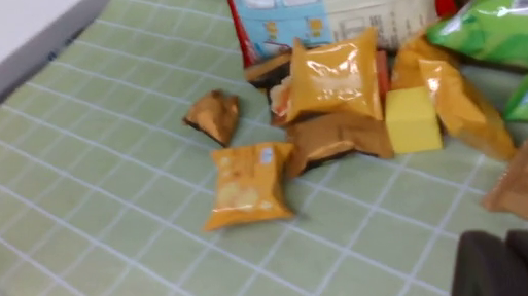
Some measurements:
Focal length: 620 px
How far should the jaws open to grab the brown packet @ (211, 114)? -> Around 0.039 meters across.
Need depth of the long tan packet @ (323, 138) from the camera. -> The long tan packet @ (323, 138) sits about 0.477 meters away.
